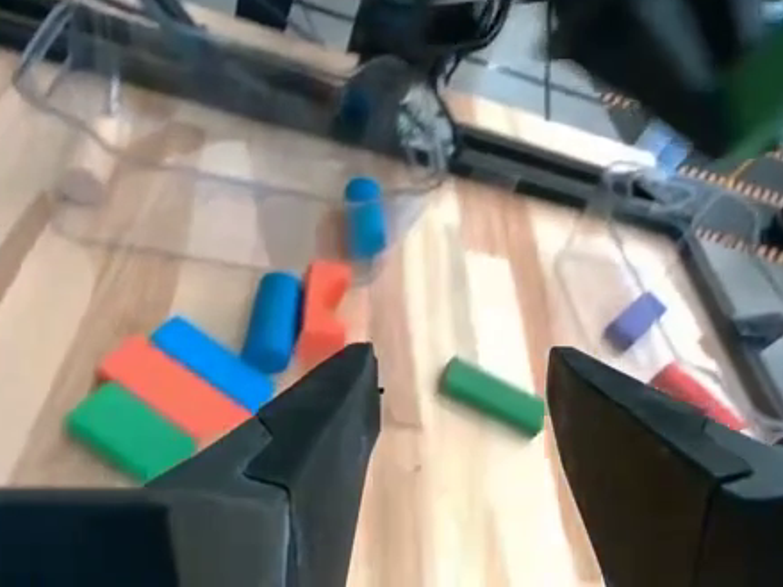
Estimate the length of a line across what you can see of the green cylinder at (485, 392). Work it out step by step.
Actual span ~ 7.7 cm
Edges: (442, 371), (543, 421)
Span in pixels = sqrt((543 - 442)**2 + (421 - 371)**2) = 113 px
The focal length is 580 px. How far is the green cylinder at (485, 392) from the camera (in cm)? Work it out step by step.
Depth = focal length * actual span / span in pixels = 580 * 7.7 / 113 = 39.5 cm
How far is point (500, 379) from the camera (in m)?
0.426
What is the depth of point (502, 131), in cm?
66.1
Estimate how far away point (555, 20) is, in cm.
21.2
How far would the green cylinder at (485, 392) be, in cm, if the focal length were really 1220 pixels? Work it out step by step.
Depth = focal length * actual span / span in pixels = 1220 * 7.7 / 113 = 83.1 cm
